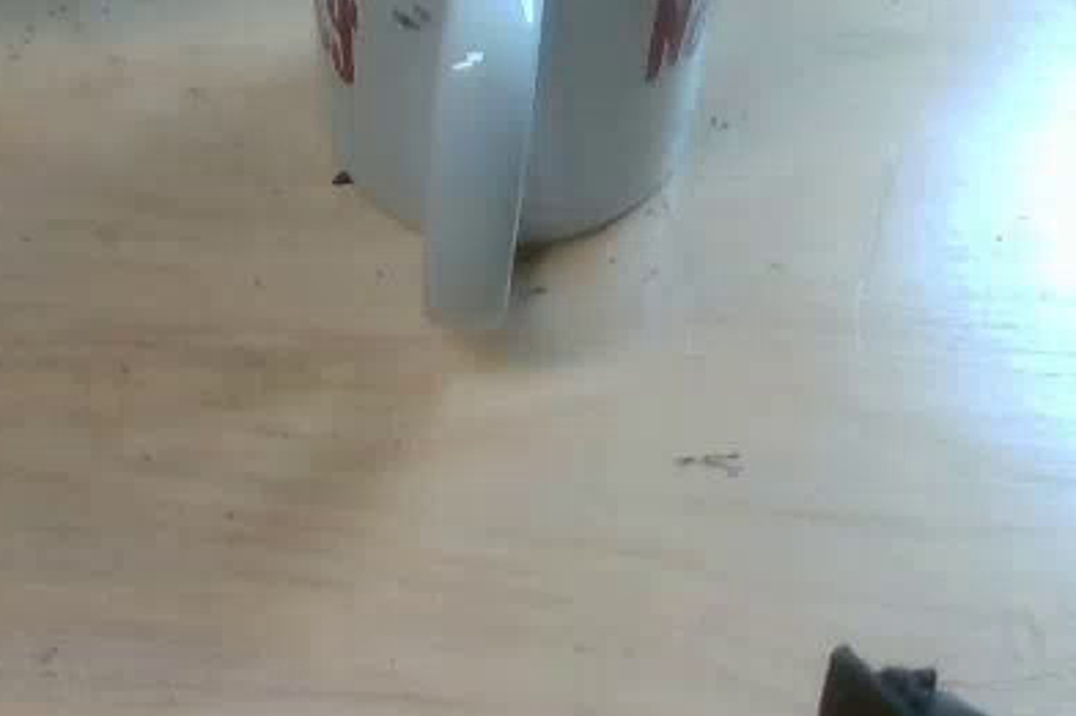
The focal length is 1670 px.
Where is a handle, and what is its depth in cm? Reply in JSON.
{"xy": [489, 75], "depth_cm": 27.4}
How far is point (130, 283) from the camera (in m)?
0.35
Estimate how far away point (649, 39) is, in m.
0.31
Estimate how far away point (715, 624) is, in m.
0.30
